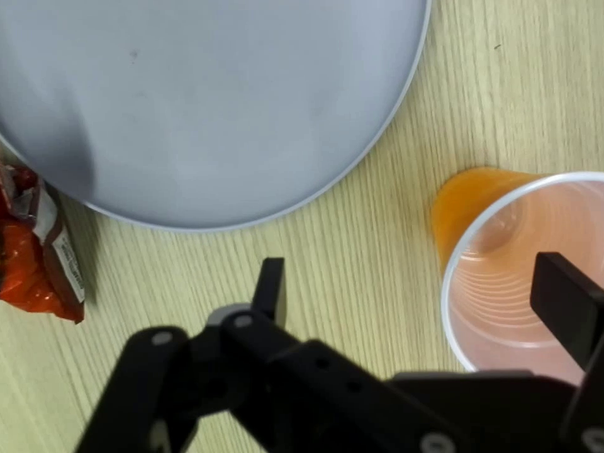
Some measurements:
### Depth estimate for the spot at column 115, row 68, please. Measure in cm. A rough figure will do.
roughly 27 centimetres

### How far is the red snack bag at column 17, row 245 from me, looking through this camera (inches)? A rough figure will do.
roughly 10 inches

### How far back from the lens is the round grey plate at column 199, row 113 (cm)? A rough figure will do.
roughly 27 centimetres

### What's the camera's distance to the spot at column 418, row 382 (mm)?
roughly 95 millimetres

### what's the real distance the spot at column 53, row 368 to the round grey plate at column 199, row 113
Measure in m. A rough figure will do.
roughly 0.21 metres

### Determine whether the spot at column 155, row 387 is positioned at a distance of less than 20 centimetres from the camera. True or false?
true

